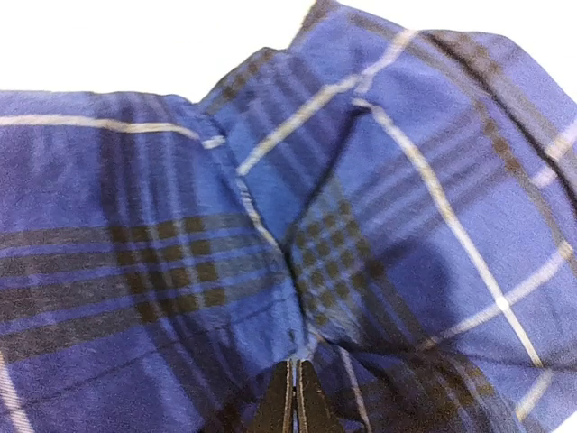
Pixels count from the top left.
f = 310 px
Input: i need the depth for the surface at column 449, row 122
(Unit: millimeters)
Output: 109 millimeters
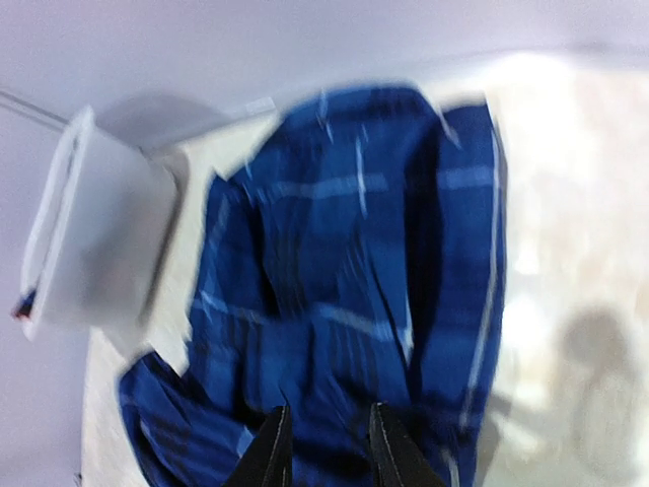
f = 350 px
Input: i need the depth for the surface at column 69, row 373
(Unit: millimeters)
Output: 528 millimeters
